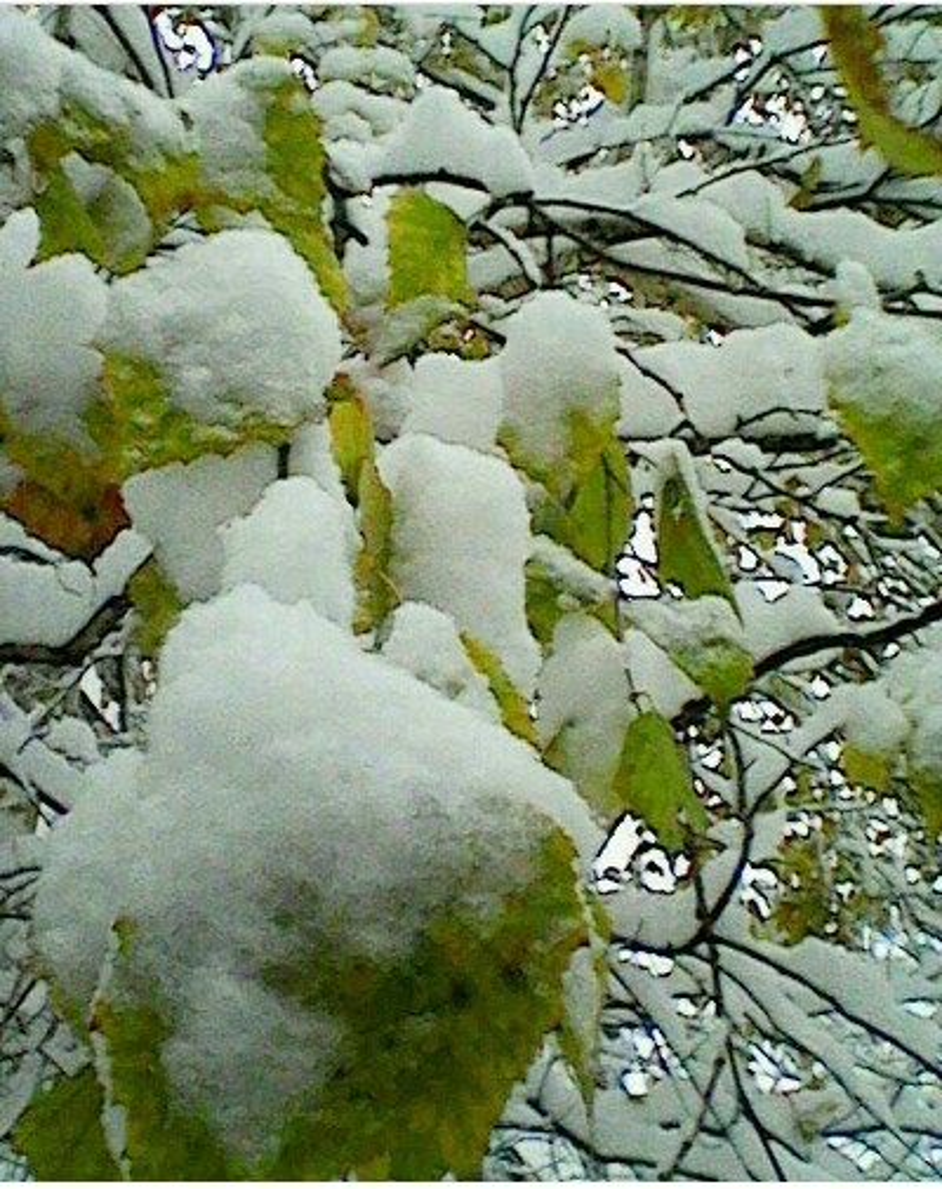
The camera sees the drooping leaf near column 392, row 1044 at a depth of 0.38m.
